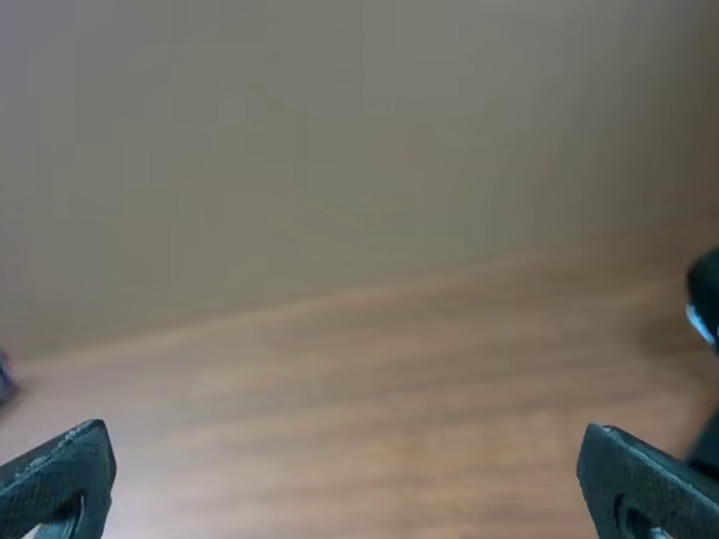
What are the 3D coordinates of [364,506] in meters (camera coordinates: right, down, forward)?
(0.004, 0.160, 0.327)

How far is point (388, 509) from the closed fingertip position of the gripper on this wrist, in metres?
0.257

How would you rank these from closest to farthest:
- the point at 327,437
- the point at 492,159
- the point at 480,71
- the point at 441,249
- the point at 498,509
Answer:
the point at 498,509 → the point at 327,437 → the point at 480,71 → the point at 492,159 → the point at 441,249

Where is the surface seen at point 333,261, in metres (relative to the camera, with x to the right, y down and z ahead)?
(-0.034, -0.011, 0.637)

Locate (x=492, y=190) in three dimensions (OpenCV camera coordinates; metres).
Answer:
(0.159, -0.094, 0.581)

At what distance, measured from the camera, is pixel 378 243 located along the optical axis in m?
0.622

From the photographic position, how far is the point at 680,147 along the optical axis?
542 mm

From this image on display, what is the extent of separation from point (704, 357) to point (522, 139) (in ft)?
0.972

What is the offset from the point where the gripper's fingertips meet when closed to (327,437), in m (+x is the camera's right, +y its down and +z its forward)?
(-0.026, 0.104, 0.305)

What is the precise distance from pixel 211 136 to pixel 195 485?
0.387 metres

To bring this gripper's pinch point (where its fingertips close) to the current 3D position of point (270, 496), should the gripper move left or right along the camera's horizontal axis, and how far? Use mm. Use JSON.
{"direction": "left", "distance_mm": 66}

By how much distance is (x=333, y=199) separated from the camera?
23.69 inches

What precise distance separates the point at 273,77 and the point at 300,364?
321 millimetres

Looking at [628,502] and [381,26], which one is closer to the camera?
[628,502]

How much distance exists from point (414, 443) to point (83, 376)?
0.499 m

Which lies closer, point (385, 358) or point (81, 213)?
point (385, 358)

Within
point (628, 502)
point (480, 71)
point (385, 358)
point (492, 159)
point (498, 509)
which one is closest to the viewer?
point (628, 502)

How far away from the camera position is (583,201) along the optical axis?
22.74 inches

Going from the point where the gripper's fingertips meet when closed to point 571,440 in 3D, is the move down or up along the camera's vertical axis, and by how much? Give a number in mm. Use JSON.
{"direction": "down", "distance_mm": 81}

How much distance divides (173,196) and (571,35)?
0.497 metres

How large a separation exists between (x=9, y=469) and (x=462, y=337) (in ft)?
1.424

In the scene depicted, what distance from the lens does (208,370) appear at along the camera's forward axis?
0.562 metres

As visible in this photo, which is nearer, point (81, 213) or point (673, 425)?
point (673, 425)

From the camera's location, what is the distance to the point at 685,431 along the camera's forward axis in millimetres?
307

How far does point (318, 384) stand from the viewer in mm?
473

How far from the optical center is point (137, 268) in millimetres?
667

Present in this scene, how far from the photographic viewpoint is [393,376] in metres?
0.449
